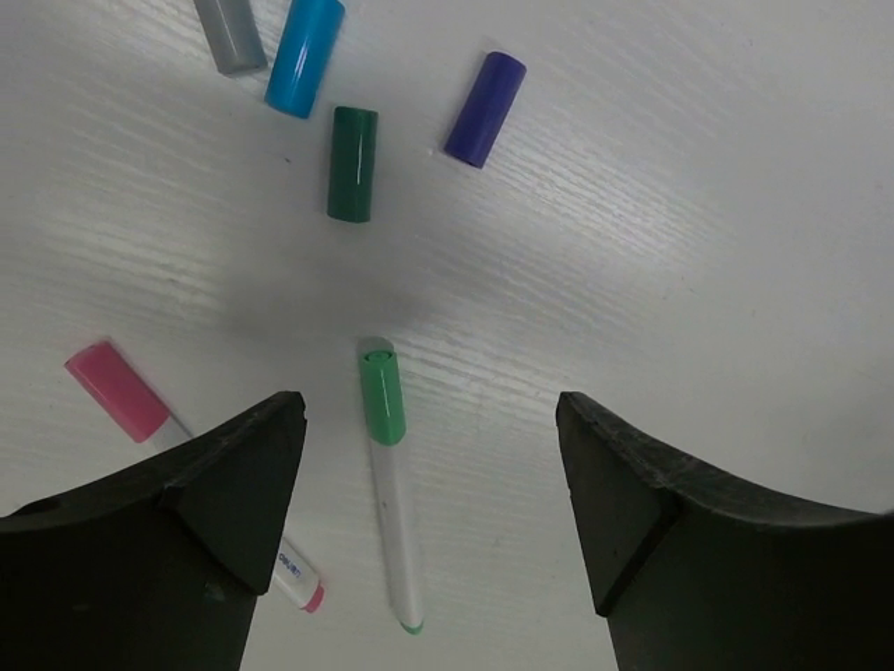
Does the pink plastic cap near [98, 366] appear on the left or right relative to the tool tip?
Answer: Left.
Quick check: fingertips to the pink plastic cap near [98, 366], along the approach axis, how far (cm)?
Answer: About 1.1 centimetres.
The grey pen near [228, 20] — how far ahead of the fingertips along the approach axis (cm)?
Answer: About 6.3 centimetres.
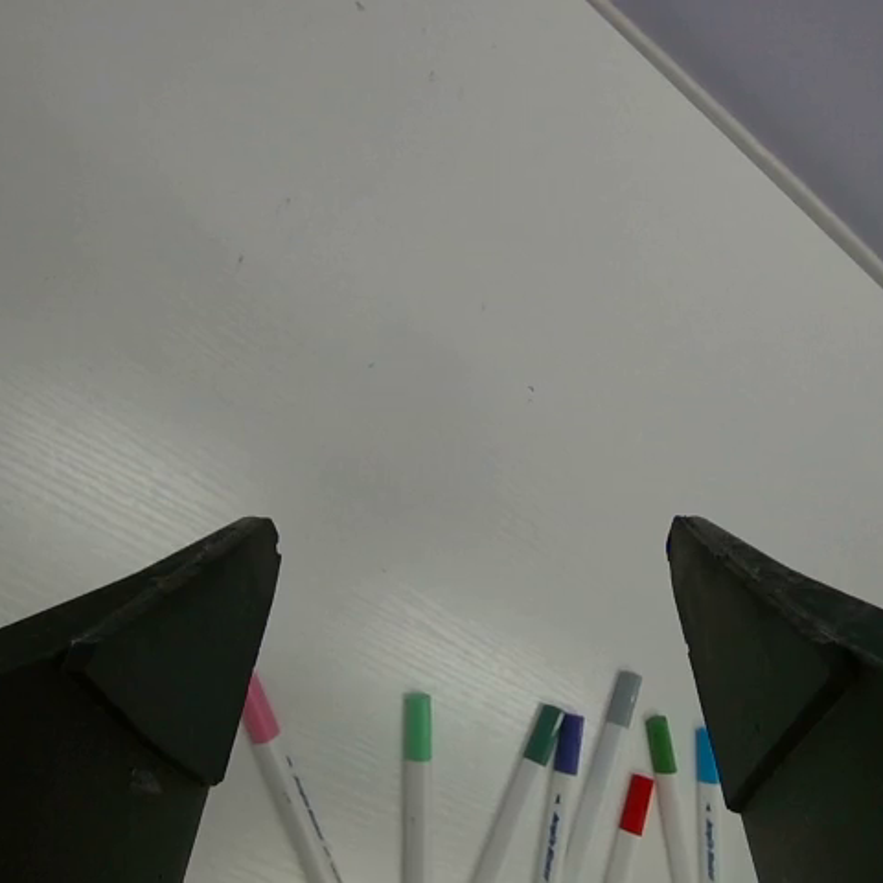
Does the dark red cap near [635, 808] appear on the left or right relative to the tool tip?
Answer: Right.
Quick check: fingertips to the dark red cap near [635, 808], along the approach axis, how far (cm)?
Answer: About 1.4 centimetres.
